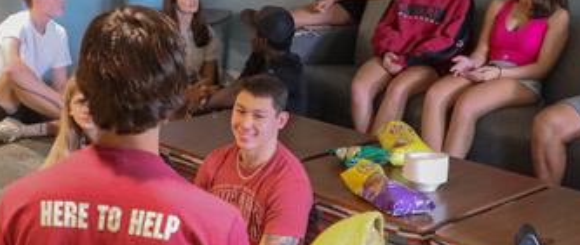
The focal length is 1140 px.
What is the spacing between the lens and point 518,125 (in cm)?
435

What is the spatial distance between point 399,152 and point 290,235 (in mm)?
841

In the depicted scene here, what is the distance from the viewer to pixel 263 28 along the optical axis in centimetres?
469

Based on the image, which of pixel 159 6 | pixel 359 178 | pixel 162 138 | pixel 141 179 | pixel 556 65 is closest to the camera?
pixel 141 179

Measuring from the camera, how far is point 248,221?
2.92 m

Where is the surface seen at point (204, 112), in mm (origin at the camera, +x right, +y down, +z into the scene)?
(-404, -49, 5442)

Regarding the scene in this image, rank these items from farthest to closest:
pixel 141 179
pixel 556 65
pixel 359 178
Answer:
1. pixel 556 65
2. pixel 359 178
3. pixel 141 179

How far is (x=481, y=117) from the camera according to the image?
14.6ft

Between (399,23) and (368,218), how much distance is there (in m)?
3.45

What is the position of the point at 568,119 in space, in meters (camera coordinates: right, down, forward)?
(1.02, -0.01, 4.17)

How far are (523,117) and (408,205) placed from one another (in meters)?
1.37

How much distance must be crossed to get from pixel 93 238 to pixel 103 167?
0.33 ft

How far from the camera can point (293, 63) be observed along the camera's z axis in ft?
15.5

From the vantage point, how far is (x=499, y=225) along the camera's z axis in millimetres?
3124

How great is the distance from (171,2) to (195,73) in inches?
14.8

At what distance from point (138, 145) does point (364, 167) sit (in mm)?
1773

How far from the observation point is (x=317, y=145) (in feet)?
12.6

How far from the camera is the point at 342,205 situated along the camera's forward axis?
3.23m

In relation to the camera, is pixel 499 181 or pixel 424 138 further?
pixel 424 138

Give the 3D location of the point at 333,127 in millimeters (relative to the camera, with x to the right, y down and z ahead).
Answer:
(157, 19, 4099)

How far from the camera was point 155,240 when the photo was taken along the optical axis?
1551 mm

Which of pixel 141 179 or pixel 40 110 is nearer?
pixel 141 179

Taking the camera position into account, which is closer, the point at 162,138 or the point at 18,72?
the point at 162,138
